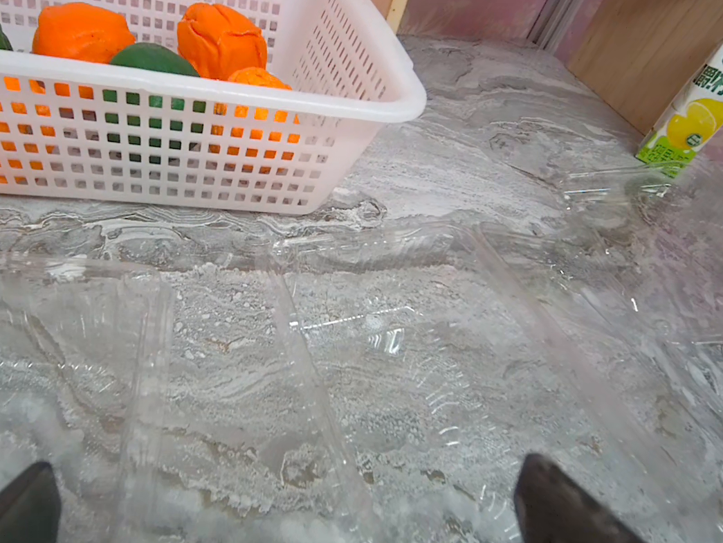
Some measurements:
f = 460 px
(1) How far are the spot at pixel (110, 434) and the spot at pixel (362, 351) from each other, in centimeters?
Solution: ~13.3 cm
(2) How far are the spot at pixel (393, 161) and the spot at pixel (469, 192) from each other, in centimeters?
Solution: ~6.9 cm
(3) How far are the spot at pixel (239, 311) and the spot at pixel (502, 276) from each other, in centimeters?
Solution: ~19.4 cm
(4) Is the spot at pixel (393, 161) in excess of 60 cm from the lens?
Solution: No
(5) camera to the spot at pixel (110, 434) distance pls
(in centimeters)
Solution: ~19.6 cm
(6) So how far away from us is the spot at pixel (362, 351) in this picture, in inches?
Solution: ~10.6 in
